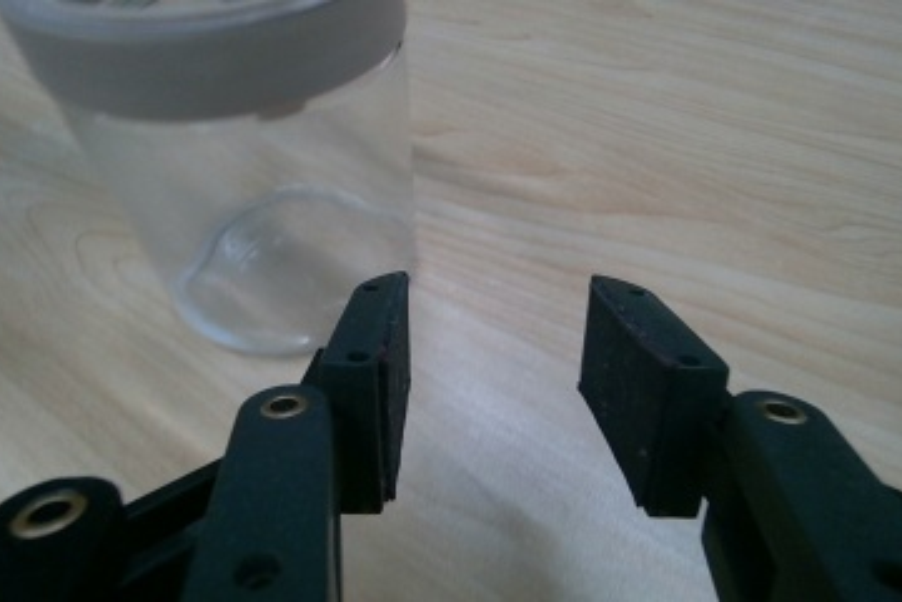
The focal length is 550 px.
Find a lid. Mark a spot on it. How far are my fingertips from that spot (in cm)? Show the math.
Where the fingertips would meet: at (495, 332), depth ≈ 11.2 cm
Lid: at (141, 58), depth ≈ 8.9 cm
Ahead = object depth − fingertip depth = 8.9 − 11.2 = -2.3 cm
Right of the fingertips ≈ -6.0 cm
Down from the fingertips ≈ -4.6 cm
Distance = √(ahead² + right² + down²) = √((-2.3)² + (-6.0)² + (-4.6)²) = 7.9 cm
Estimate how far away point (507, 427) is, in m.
0.14
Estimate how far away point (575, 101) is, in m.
0.25
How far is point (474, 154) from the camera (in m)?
0.22
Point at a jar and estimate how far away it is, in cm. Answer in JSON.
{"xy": [234, 101], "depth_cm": 9.6}
